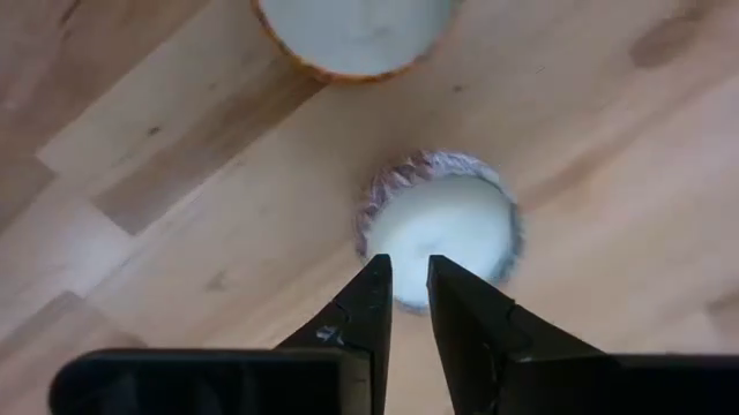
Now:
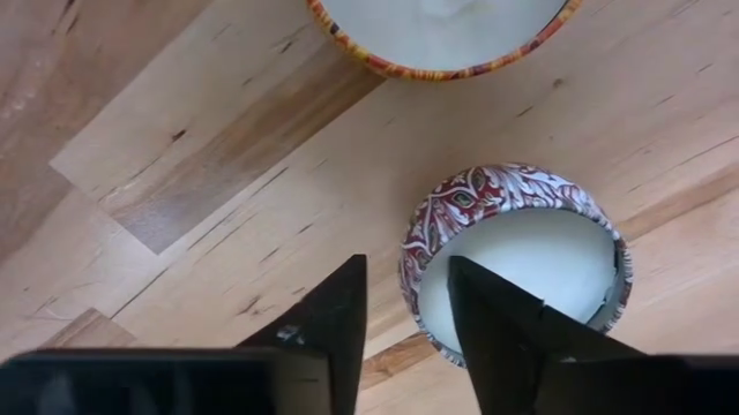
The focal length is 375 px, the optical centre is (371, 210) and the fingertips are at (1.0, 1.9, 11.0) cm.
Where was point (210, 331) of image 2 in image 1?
[181, 307]
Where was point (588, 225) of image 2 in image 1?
[493, 192]
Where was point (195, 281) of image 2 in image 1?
[168, 260]
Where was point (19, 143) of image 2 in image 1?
[8, 137]
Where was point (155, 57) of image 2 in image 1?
[136, 65]
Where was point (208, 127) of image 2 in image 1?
[179, 124]
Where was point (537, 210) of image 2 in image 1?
[457, 178]
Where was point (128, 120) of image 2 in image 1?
[109, 120]
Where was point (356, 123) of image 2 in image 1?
[305, 119]
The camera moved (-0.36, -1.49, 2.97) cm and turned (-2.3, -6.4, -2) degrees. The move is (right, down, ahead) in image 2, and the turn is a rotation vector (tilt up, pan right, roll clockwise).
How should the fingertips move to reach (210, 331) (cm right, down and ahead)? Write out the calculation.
In image 1: (181, 307)
Lens distortion: small
Without the rotation = (181, 307) rotated by (2.3, 6.4, 2) degrees = (230, 281)
Shift in y = 281 - 331 = -50 px
Pixels from centre = 281 - 210 = 71 px
Depth = (focal length * move down - pixels from centre * move ahead) / shift = (375 * (-1.49) - 71 * 2.97) / (-50) = (-558.75 - 210.87) / (-50) = -769.62 / (-50) = 15.4 cm
Right of the camera = (x - centre x) * depth / focal length = (210 - 371) * 15.4 / 375 = -6.6 cm
Down from the camera = (y - centre y) * depth / focal length = (331 - 210) * 15.4 / 375 = 5.0 cm
From the fingertips = (right, down, depth) - fingertips = (-6.6, 5.0, 15.4) - (1.0, 1.9, 11.0) = (-7.6, 3.1, 4.4) cm
Between the fingers? no
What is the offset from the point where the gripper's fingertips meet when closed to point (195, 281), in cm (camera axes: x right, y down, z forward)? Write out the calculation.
In image 1: (168, 260)
Lens distortion: small
Without the rotation = (168, 260) rotated by (2.3, 6.4, 2) degrees = (219, 237)
Shift in y = 237 - 281 = -44 px
Pixels from centre = 237 - 210 = 27 px
Depth = (focal length * move down - pixels from centre * move ahead) / shift = (375 * (-1.49) - 27 * 2.97) / (-44) = (-558.75 - 80.19) / (-44) = -638.94 / (-44) = 14.5 cm
Right of the camera = (x - centre x) * depth / focal length = (195 - 371) * 14.5 / 375 = -6.8 cm
Down from the camera = (y - centre y) * depth / focal length = (281 - 210) * 14.5 / 375 = 2.7 cm
From the fingertips = (right, down, depth) - fingertips = (-6.8, 2.7, 14.5) - (1.0, 1.9, 11.0) = (-7.8, 0.8, 3.5) cm
Between the fingers? no
